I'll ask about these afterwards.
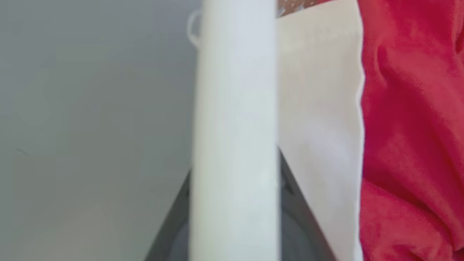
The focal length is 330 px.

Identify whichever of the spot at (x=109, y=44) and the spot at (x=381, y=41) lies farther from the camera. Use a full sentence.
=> Between the spot at (x=109, y=44) and the spot at (x=381, y=41), the object deeper in the scene is the spot at (x=109, y=44).
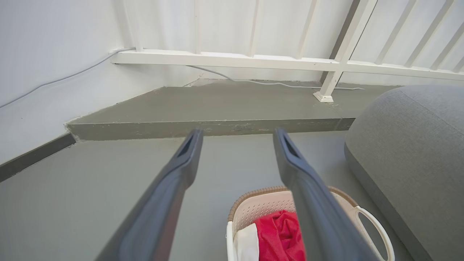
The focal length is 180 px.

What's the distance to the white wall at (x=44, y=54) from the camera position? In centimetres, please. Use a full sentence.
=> In camera coordinates, the white wall at (x=44, y=54) has a depth of 42.5 cm.
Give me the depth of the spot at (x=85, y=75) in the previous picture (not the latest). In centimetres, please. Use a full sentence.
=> The spot at (x=85, y=75) in the previous picture (not the latest) has a depth from the camera of 18.7 cm.
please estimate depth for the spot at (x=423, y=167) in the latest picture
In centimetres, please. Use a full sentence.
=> The spot at (x=423, y=167) in the latest picture appears at a camera distance of 35.5 cm.
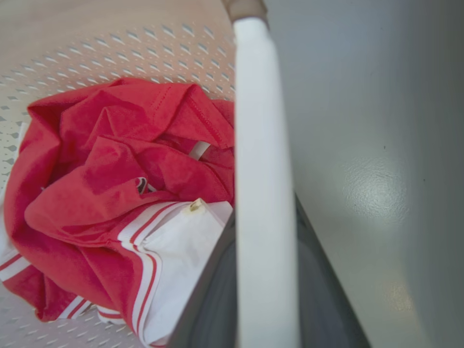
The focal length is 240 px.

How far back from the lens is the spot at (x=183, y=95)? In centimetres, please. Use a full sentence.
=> The spot at (x=183, y=95) lies at roughly 16.1 cm from the camera.
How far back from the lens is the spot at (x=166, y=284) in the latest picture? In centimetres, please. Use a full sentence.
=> Along the camera's viewing axis, the spot at (x=166, y=284) in the latest picture is 15.4 cm out.
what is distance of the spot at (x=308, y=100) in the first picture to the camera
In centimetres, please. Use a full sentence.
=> The camera is separated from the spot at (x=308, y=100) in the first picture by 10.9 cm.
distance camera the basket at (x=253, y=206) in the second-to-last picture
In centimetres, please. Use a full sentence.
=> The depth of the basket at (x=253, y=206) in the second-to-last picture is 37.6 cm.
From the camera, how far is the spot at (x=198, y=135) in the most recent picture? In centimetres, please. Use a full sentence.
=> The camera is separated from the spot at (x=198, y=135) in the most recent picture by 17.6 cm.
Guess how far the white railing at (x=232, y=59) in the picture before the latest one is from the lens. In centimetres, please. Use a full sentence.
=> The depth of the white railing at (x=232, y=59) in the picture before the latest one is 64.3 cm.
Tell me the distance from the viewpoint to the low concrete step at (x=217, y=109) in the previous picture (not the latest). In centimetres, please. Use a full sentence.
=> The distance between the lens and the low concrete step at (x=217, y=109) in the previous picture (not the latest) is 70.1 cm.
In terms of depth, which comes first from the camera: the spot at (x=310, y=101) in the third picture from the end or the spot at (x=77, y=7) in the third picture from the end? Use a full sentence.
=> Between the spot at (x=310, y=101) in the third picture from the end and the spot at (x=77, y=7) in the third picture from the end, the one closer to the camera is the spot at (x=310, y=101) in the third picture from the end.
